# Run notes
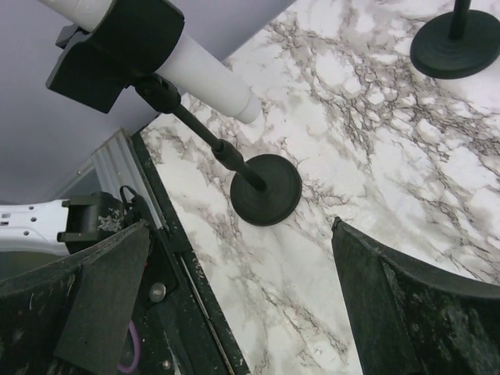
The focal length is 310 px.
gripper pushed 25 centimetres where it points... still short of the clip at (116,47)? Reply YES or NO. NO.
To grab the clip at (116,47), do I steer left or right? Left.
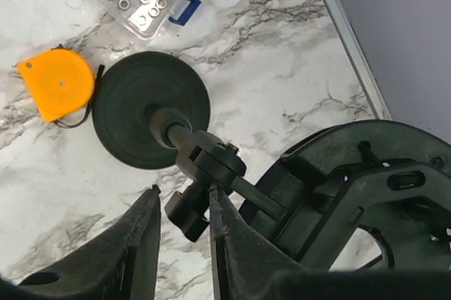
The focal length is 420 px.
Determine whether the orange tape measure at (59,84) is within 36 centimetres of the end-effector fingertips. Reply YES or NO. YES.
